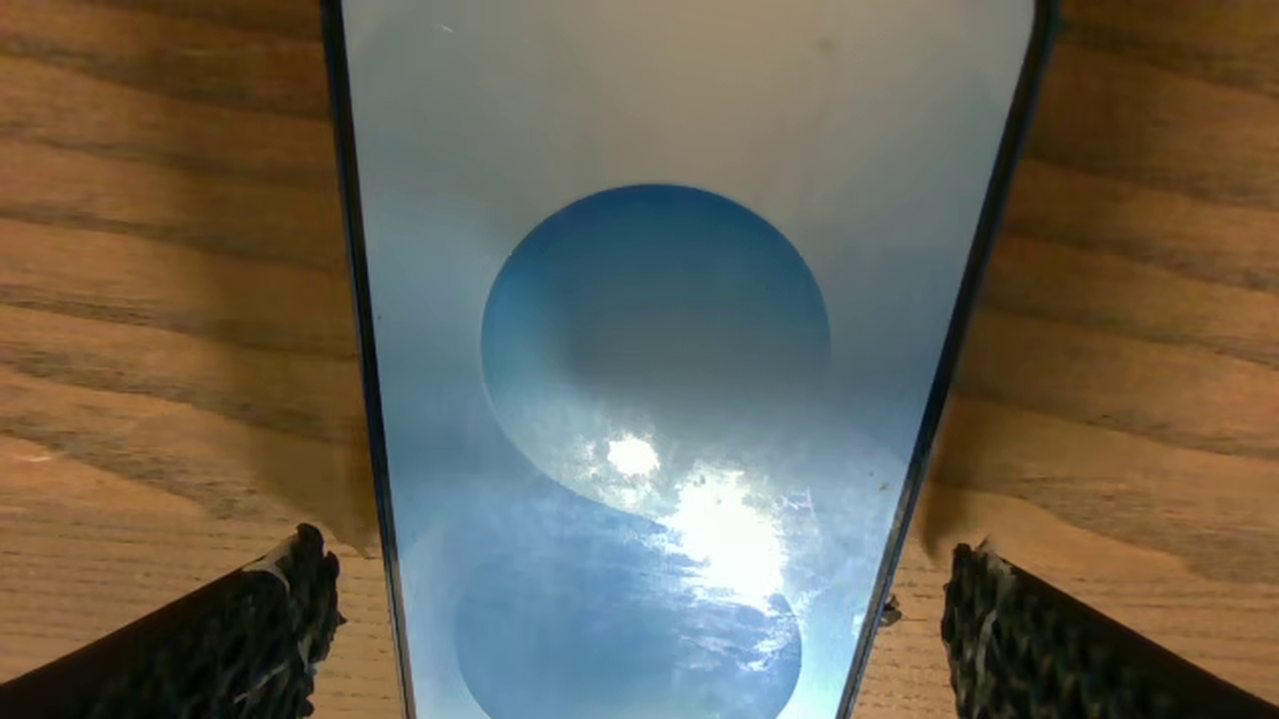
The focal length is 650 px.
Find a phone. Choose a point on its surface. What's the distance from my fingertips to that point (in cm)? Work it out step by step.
Where the fingertips would meet: pixel (638, 590), depth ≈ 9.5 cm
Phone: pixel (672, 186), depth ≈ 7.6 cm
Ahead = object depth − fingertip depth = 7.6 − 9.5 = -1.9 cm
Right of the fingertips ≈ 0.4 cm
Down from the fingertips ≈ -5.4 cm
Straight-line distance = √(ahead² + right² + down²) = √((-1.9)² + 0.4² + (-5.4)²) = 5.7 cm
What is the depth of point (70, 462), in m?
0.099
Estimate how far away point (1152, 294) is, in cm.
8.7
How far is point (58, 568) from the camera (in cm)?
10.7
